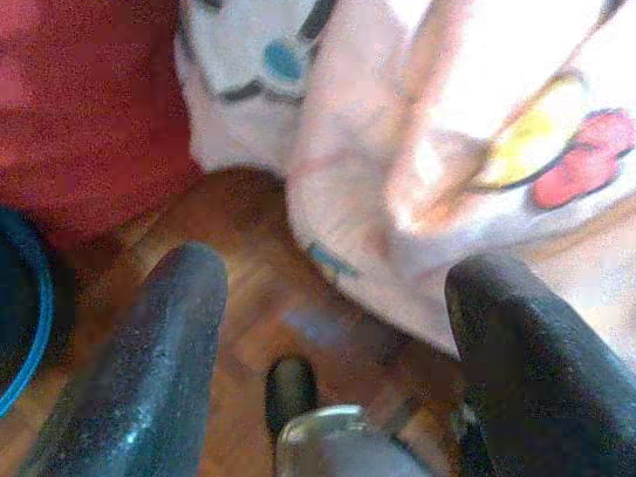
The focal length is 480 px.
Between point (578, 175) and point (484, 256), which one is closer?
point (484, 256)

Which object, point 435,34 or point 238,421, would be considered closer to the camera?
point 435,34

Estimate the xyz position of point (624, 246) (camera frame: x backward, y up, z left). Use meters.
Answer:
(-0.251, -0.004, -0.161)

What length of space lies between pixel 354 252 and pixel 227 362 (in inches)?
13.72

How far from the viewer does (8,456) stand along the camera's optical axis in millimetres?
614

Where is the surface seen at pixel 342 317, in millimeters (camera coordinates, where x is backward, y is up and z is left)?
(-663, -110, -33)

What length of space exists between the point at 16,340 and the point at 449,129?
0.422m

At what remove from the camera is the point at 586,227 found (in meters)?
0.254

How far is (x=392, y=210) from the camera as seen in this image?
28.0cm

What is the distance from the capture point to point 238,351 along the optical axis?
2.137 ft

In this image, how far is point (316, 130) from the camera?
0.319 meters

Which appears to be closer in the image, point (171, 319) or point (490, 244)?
point (171, 319)

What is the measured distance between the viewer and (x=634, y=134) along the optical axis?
0.773ft

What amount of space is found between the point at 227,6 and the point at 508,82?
0.189m

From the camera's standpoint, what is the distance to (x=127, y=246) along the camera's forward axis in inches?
25.87

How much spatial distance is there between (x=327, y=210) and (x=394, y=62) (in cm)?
12.6

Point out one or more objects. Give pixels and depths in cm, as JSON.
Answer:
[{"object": "wood floor", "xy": [240, 320], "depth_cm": 65.6}]

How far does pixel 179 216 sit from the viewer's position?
0.668m
